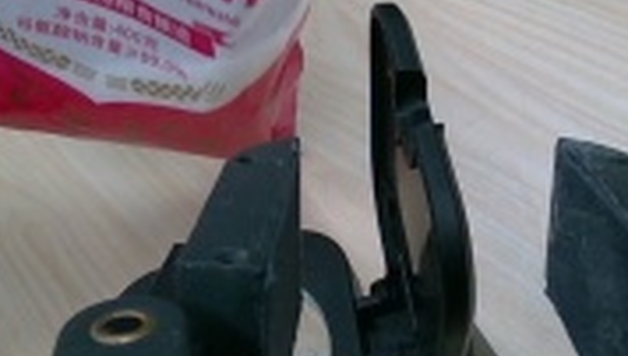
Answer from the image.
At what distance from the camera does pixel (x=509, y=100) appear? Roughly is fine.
33 centimeters
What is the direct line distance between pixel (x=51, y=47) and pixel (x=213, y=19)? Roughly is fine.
5 centimeters
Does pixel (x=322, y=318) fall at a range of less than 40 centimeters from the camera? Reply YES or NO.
YES
